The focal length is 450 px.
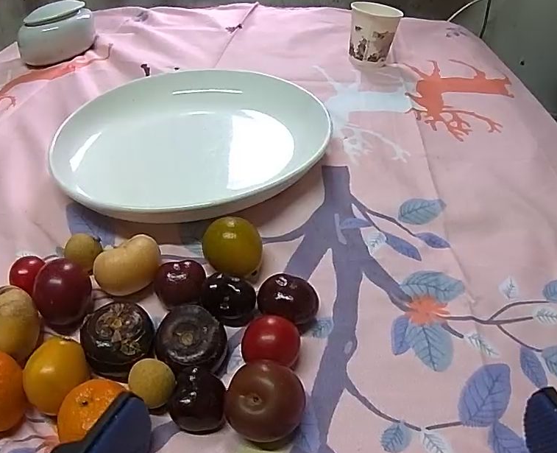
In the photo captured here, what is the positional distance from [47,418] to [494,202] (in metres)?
0.367

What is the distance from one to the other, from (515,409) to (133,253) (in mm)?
244

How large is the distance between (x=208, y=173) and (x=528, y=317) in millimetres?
274

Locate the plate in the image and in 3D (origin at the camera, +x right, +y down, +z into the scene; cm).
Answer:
(189, 145), at (-8.4, -7.6, 41.6)

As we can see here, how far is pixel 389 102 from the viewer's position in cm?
49.9

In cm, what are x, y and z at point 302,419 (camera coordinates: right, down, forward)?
(1.0, 9.1, 20.1)

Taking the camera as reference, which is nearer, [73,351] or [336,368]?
[73,351]

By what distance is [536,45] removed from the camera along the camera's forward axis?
3.848ft

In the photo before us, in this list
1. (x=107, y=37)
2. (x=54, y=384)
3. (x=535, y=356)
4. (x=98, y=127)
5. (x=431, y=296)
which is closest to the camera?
(x=54, y=384)

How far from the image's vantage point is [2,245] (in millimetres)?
319

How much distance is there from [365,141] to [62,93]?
1.298 feet

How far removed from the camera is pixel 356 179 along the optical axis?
380 mm

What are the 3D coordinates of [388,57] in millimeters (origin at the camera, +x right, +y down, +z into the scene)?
(152, -248, 613)

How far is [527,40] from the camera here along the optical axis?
1171 mm

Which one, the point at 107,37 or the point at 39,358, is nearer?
the point at 39,358

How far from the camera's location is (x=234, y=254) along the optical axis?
281 millimetres

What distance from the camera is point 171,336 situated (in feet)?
0.785

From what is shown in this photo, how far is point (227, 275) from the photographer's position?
0.878 ft
